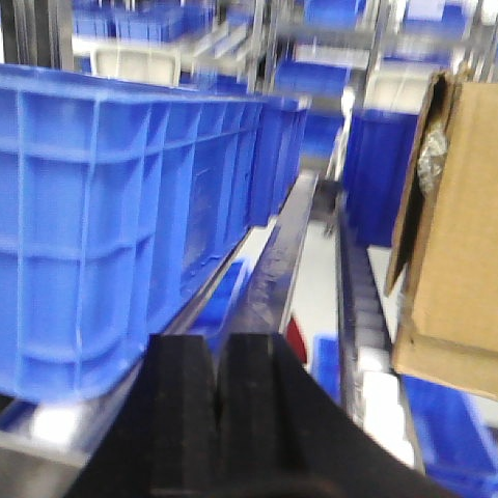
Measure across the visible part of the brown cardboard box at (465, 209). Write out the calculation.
Real span ~ 20.5 cm
Edges: (465, 82), (465, 391)
Apparent span = 391 - 82 = 309 px
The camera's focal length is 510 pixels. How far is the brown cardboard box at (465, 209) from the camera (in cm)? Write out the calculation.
Depth = focal length * real span / apparent span = 510 * 20.5 / 309 = 33.8 cm
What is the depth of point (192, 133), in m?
0.357
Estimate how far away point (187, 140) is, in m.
0.345
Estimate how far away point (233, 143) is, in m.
0.506
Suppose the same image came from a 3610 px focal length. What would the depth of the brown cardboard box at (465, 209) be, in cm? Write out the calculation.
Depth = focal length * real span / apparent span = 3610 * 20.5 / 309 = 239.5 cm
